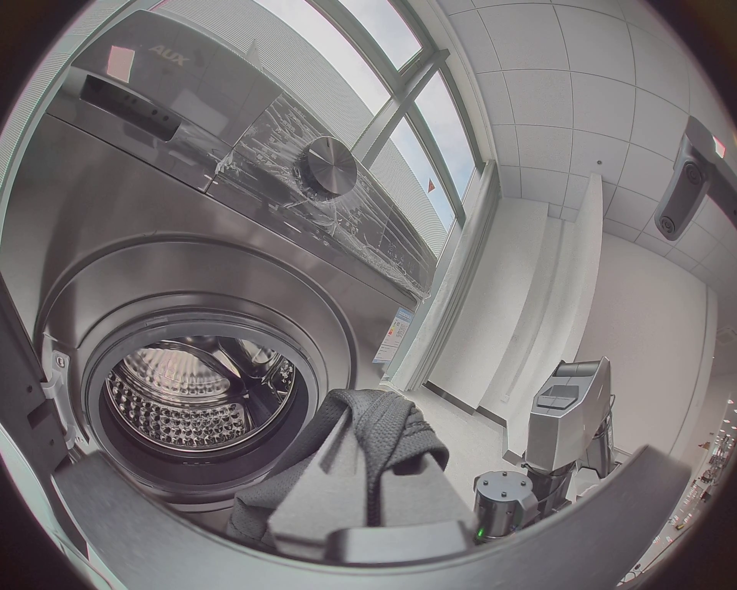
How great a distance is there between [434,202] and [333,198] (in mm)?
1744

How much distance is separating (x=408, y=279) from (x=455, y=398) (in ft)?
7.584

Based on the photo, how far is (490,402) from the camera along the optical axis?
6.298 ft

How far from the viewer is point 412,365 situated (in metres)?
1.856

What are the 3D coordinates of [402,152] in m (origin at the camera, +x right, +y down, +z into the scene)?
(0.238, -0.976, 1.171)

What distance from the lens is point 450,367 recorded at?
2159 mm

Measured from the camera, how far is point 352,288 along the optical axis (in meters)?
0.257

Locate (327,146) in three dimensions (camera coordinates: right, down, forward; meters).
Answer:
(-0.039, -0.141, 0.160)

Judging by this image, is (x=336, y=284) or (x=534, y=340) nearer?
(x=336, y=284)

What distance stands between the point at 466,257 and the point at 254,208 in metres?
2.072

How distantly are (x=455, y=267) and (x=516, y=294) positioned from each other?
89.7 cm

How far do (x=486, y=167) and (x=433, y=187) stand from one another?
1.108m

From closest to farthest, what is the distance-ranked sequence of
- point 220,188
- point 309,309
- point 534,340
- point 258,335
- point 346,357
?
point 220,188, point 258,335, point 309,309, point 346,357, point 534,340

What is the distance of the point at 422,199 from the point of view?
151.5 cm

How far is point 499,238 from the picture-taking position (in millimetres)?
2220

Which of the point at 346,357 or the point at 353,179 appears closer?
the point at 353,179

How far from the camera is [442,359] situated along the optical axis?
7.337 ft

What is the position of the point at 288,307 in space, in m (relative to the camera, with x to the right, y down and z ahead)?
(-0.089, 0.014, 0.215)

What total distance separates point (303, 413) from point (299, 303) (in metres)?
0.200

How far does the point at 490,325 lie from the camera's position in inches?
80.66

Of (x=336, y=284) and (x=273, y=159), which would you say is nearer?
(x=273, y=159)

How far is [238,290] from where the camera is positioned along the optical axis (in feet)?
0.564

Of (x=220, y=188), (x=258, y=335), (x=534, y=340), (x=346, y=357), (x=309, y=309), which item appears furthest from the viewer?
(x=534, y=340)
